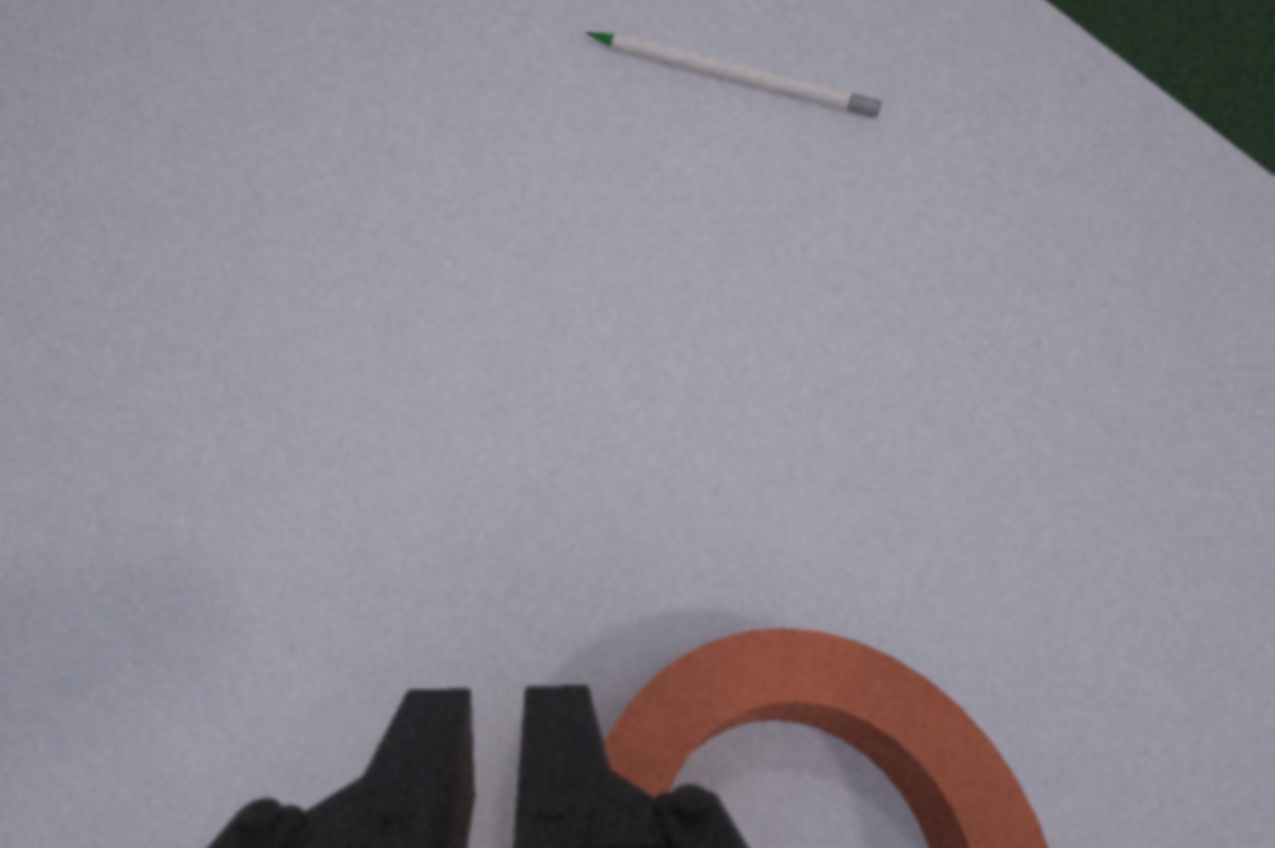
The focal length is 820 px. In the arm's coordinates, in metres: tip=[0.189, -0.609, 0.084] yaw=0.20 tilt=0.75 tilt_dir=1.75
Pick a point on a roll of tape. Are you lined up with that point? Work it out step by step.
Roll of tape: at (869, 717)
Spot straight below the gripper: (521, 822)
Offset right in the image ≈ 0.091 m
Offset up in the image ≈ 0.019 m
Image right, in the arm's axes = (cos(yaw), sin(yaw)) = (cos(0.20), sin(0.20)) = (0.980, 0.199)
Image up, in the arm's axes = (-sin(yaw), cos(yaw)) = (-0.199, 0.980)
Move = offset right × image right + offset up × image up = 0.091 × (0.980, 0.199) + 0.019 × (-0.199, 0.980) = (0.085, 0.037) m
New position = tip + move = (0.189, -0.609) + (0.085, 0.037) = (0.274, -0.572) m
Distance to move = √(0.085² + 0.037²) = 0.093 m
Lined up (within 0.02 m)? 0.093 ≥ 0.02, so no
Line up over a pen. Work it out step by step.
Pen: at (741, 74)
Spot straight below the gripper: (521, 822)
Offset right in the image ≈ 0.101 m
Offset up in the image ≈ 0.312 m
Image right, in the arm's axes = (cos(yaw), sin(yaw)) = (cos(0.20), sin(0.20)) = (0.980, 0.199)
Image up, in the arm's axes = (-sin(yaw), cos(yaw)) = (-0.199, 0.980)
Move = offset right × image right + offset up × image up = 0.101 × (0.980, 0.199) + 0.312 × (-0.199, 0.980) = (0.037, 0.326) m
New position = tip + move = (0.189, -0.609) + (0.037, 0.326) = (0.226, -0.283) m
Distance to move = √(0.037² + 0.326²) = 0.328 m
Lined up already (within 0.02 m)? 0.328 ≥ 0.02, so no
